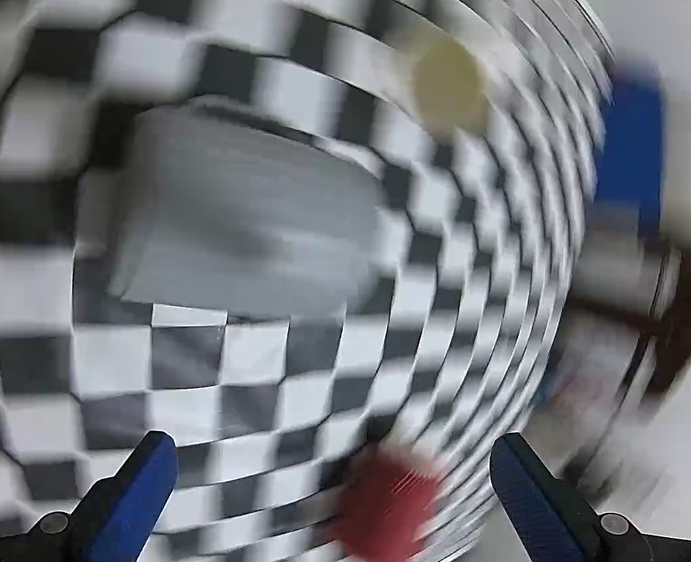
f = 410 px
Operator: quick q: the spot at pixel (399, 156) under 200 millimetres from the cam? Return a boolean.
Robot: false
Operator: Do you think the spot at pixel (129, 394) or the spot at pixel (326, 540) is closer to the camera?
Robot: the spot at pixel (129, 394)
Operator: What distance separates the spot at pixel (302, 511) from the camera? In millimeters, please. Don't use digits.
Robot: three hundred thirty-four millimetres
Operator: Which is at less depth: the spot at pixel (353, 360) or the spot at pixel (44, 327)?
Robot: the spot at pixel (44, 327)
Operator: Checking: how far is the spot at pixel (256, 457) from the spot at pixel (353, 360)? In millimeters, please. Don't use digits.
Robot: one hundred four millimetres
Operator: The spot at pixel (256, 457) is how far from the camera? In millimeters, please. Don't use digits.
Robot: two hundred eighty-one millimetres
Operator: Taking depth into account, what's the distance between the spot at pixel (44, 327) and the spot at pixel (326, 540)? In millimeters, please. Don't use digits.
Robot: three hundred fifty-three millimetres
